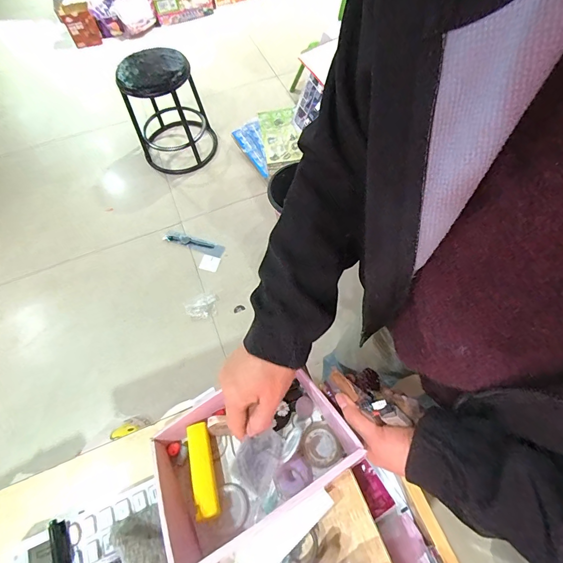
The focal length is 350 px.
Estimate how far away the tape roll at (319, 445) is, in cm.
39.6
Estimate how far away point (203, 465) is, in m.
0.37
